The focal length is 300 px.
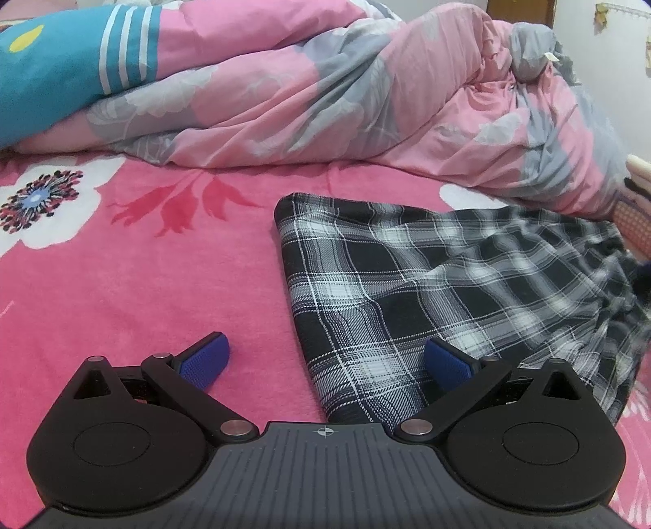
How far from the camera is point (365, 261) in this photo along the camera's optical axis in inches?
7.94

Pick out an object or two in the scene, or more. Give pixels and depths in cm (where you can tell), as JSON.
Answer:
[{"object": "teal striped pillow", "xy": [53, 68]}, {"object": "heaped pink-and-grey quilt", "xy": [325, 94], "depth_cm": 30.5}, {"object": "pink flowered blanket", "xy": [142, 277], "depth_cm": 16.8}]

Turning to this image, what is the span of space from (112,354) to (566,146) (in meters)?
0.644

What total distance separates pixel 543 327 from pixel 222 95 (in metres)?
0.386

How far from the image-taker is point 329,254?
0.640 feet

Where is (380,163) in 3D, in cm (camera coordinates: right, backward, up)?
(7.5, -40.2, 14.2)

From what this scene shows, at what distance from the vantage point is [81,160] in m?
0.293

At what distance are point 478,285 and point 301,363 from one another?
0.475 ft

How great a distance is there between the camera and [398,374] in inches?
5.33

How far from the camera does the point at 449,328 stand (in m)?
0.166

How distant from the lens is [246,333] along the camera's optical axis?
0.495ft

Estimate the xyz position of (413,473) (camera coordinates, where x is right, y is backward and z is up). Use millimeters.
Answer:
(17, -47, -40)

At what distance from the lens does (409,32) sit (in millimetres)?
315

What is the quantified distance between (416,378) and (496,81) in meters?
0.612

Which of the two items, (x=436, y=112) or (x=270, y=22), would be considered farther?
(x=436, y=112)

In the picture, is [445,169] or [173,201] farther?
[445,169]

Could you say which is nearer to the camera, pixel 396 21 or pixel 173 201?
pixel 173 201

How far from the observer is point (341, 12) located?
0.378 metres
